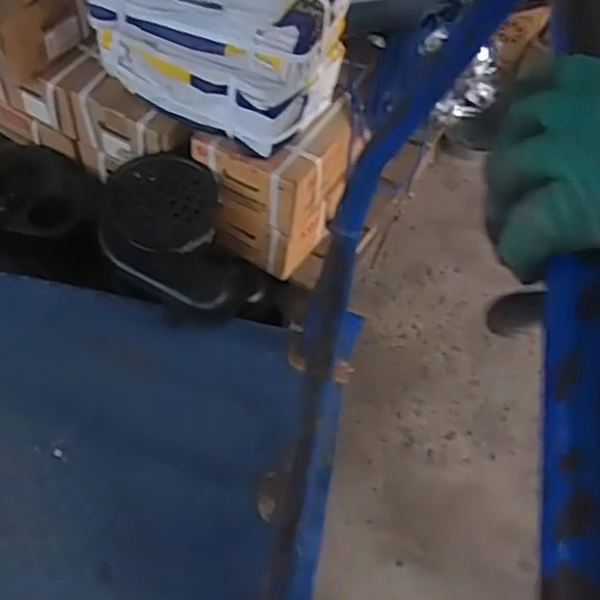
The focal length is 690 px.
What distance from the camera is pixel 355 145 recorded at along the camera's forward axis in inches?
47.65

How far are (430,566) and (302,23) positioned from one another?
861 mm

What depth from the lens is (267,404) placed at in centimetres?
104.3

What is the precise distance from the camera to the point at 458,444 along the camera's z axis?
1280 millimetres

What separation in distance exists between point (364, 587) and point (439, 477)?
237mm

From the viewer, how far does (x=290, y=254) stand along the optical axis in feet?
3.99

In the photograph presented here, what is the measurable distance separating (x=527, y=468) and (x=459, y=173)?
2.248 ft

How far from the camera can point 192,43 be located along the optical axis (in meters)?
1.01

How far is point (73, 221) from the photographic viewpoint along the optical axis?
3.881 feet

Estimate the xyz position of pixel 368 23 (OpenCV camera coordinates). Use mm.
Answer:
(122, -502, 1251)

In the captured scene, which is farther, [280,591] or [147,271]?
[147,271]

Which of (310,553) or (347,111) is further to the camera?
(347,111)

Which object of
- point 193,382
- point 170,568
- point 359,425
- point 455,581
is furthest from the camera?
point 359,425

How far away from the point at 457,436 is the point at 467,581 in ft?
0.82

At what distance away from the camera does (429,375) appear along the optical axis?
4.441ft

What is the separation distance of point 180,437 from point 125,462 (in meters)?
0.08

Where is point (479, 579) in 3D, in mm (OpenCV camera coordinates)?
(281, 444, 1148)

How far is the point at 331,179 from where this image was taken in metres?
1.21

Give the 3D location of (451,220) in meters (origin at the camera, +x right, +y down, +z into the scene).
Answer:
(0.332, -0.176, 1.558)

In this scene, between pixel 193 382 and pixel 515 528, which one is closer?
pixel 193 382

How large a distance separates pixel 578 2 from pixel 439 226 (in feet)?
1.67

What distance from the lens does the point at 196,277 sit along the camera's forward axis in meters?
1.13

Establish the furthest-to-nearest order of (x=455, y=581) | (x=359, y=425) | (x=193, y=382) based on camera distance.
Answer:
(x=359, y=425) > (x=455, y=581) > (x=193, y=382)
